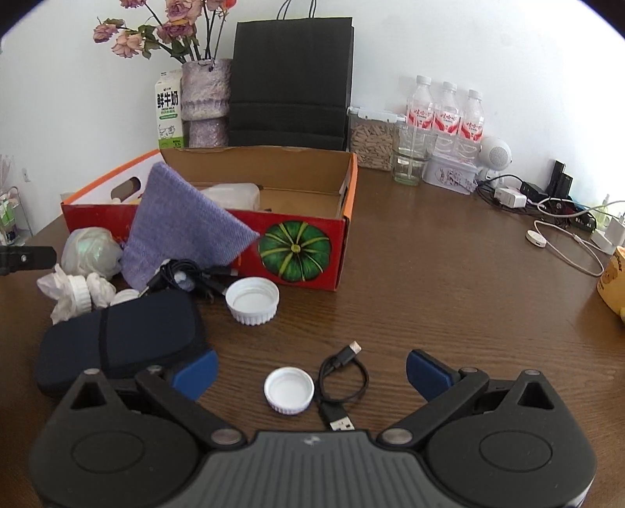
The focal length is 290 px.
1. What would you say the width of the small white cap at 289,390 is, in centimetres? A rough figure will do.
3cm
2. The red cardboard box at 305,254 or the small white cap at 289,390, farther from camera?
the red cardboard box
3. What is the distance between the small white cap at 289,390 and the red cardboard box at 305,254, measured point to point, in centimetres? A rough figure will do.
11cm
